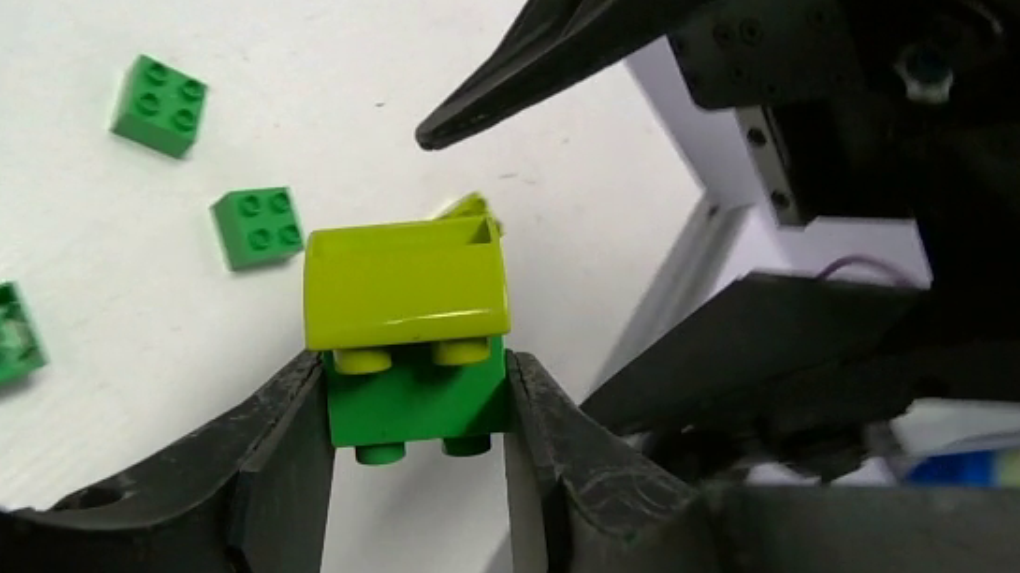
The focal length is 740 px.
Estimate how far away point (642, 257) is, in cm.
57.5
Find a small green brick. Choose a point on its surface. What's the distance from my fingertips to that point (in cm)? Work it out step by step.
Where the fingertips would meet: at (421, 367), depth ~ 14.9 cm
Small green brick: at (160, 107), depth ~ 31.5 cm
Ahead = object depth - fingertip depth = 31.5 - 14.9 = 16.6 cm
Right of the fingertips ~ -11.9 cm
Down from the fingertips ~ -9.3 cm
Straight-line distance = sqrt(ahead**2 + right**2 + down**2) = sqrt(16.6**2 + (-11.9)**2 + (-9.3)**2) = 22.4 cm
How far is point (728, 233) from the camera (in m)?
0.685
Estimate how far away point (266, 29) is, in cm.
39.3
